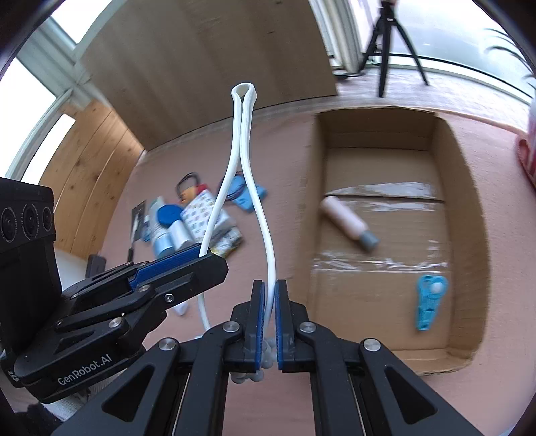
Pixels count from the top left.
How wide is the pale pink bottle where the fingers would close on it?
Side to side, the width of the pale pink bottle is about 23 mm.

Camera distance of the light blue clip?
Looking through the camera, the light blue clip is about 129 mm away.

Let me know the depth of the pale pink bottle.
The distance from the camera to the pale pink bottle is 193 mm.

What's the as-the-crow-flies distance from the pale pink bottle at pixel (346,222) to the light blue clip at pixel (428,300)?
The pale pink bottle and the light blue clip sit about 109 mm from each other.

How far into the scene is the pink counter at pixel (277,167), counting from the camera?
The distance between the camera and the pink counter comes out to 284 mm.

